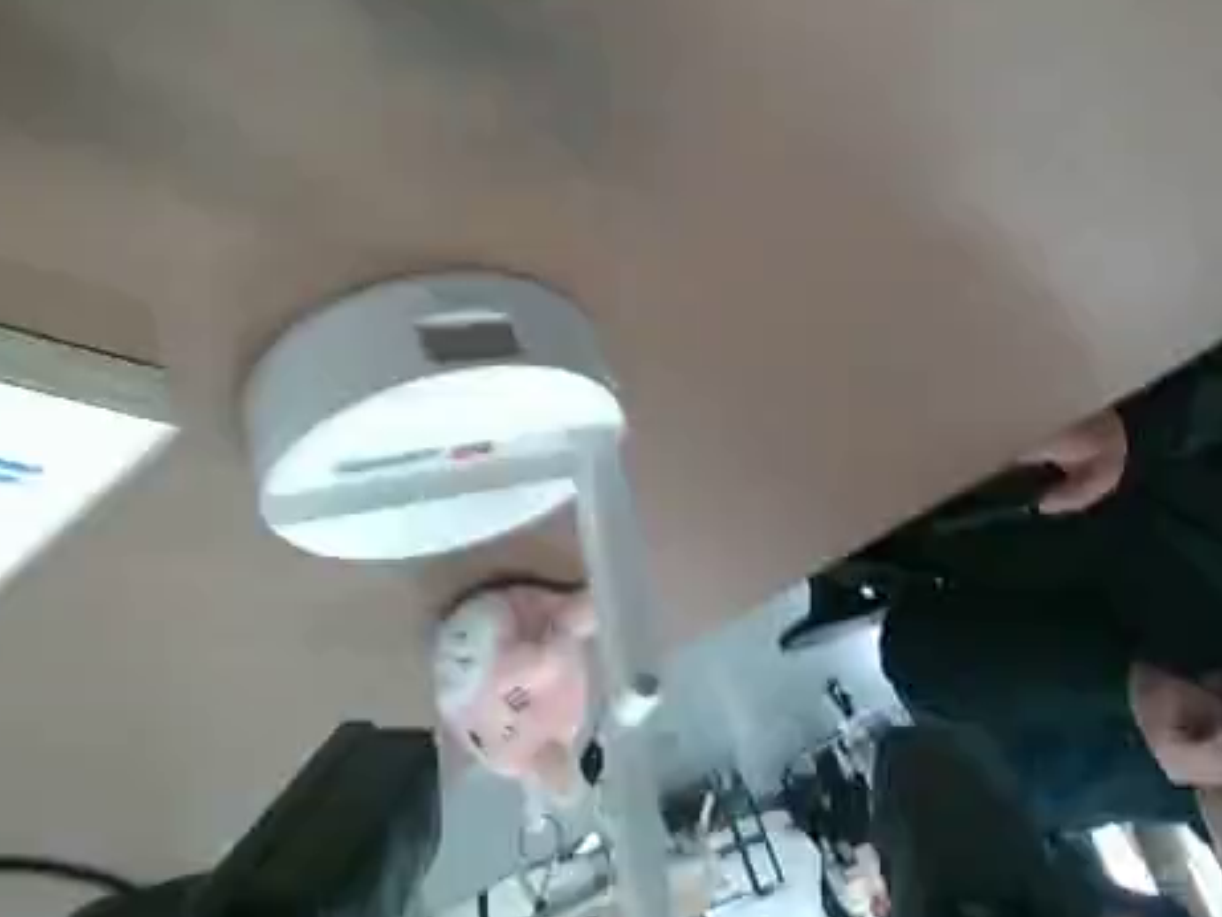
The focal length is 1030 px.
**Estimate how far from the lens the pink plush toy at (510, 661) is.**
19.1 in

